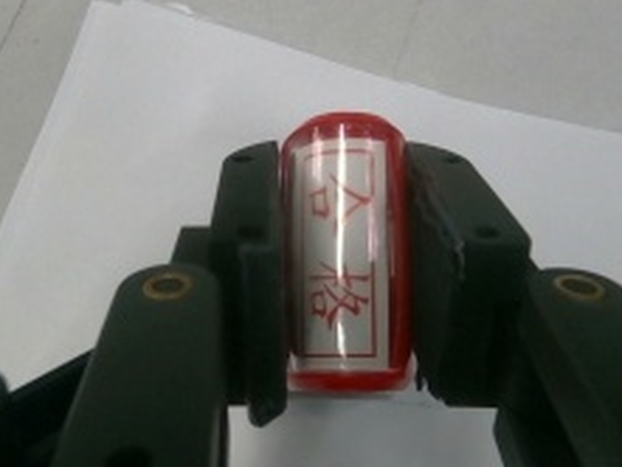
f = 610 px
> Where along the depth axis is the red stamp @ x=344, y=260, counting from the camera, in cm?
approximately 10.2 centimeters
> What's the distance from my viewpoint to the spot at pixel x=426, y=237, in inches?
approximately 3.8 inches
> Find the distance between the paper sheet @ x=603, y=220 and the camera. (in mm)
approximately 137 millimeters
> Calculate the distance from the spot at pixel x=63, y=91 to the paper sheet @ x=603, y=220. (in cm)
approximately 12.7 centimeters
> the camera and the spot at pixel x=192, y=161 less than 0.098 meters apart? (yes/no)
no
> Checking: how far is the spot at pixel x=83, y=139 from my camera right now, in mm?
approximately 139 millimeters
